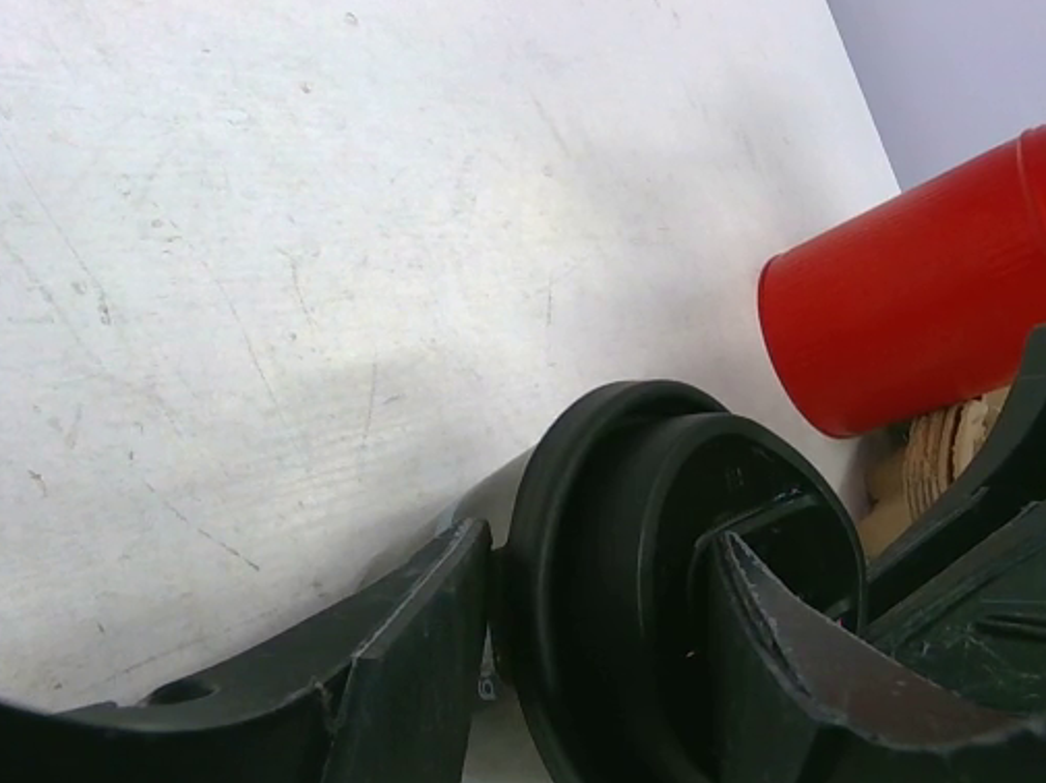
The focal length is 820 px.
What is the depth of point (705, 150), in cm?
40.2
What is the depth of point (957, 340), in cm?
35.3
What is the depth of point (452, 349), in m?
0.251
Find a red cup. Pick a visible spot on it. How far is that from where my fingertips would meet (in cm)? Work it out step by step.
Where the fingertips would meet: pixel (591, 547), depth ≈ 14.9 cm
Red cup: pixel (902, 313), depth ≈ 36.1 cm
Ahead = object depth - fingertip depth = 36.1 - 14.9 = 21.2 cm
Right of the fingertips ≈ 13.1 cm
Down from the fingertips ≈ -7.9 cm
Total distance = sqrt(ahead^2 + right^2 + down^2) = sqrt(21.2^2 + 13.1^2 + (-7.9)^2) = 26.1 cm
